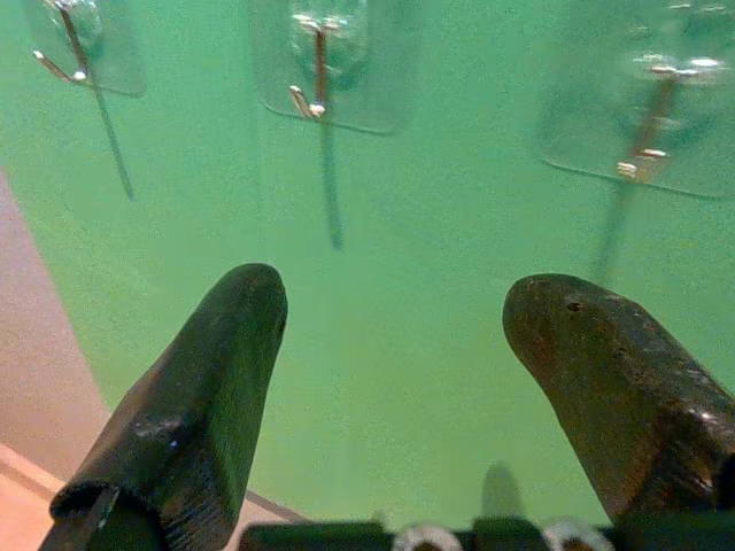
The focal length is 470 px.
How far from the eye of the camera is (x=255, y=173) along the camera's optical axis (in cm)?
19.3

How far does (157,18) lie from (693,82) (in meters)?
0.180

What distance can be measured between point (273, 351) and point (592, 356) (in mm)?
59

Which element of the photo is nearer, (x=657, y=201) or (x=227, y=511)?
(x=227, y=511)

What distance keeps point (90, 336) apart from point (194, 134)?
0.668ft

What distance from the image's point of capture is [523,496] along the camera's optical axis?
0.739 feet

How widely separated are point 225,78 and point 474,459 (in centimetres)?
20.6

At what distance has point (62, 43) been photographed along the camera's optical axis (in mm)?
196

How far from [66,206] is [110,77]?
9.2 centimetres

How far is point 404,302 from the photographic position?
7.76 inches

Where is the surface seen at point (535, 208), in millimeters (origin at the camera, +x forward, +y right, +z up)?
(156, 58, 20)

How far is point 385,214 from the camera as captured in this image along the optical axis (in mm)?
180

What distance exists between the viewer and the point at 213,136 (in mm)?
191

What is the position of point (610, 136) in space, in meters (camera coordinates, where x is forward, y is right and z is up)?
(0.136, 0.073, 0.039)

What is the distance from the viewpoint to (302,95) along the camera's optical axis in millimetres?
168

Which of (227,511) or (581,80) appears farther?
(581,80)

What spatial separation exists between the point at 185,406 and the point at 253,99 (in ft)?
0.473

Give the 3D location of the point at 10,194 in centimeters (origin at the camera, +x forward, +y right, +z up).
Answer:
(27.3, -21.1, 4.3)

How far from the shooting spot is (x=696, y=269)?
0.145m

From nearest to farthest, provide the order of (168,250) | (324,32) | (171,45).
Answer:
(324,32)
(171,45)
(168,250)

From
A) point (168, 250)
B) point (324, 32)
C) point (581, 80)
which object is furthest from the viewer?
point (168, 250)

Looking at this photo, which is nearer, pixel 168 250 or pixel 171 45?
pixel 171 45

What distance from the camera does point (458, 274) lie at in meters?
0.180
